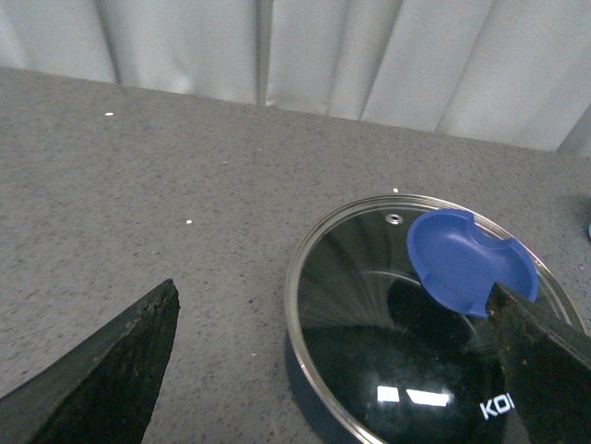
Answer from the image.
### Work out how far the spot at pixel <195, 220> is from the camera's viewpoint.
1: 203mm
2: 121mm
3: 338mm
3

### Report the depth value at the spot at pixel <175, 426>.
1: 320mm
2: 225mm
2

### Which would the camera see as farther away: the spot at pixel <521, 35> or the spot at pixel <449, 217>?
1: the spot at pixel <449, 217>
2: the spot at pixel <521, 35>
2

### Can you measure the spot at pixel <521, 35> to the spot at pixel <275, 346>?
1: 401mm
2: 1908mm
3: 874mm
1

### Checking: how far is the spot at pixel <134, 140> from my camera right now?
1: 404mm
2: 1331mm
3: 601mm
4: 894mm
1

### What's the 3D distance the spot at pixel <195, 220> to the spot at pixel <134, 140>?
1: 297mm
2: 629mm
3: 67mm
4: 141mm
4

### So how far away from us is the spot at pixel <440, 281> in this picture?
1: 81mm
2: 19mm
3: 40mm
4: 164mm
4

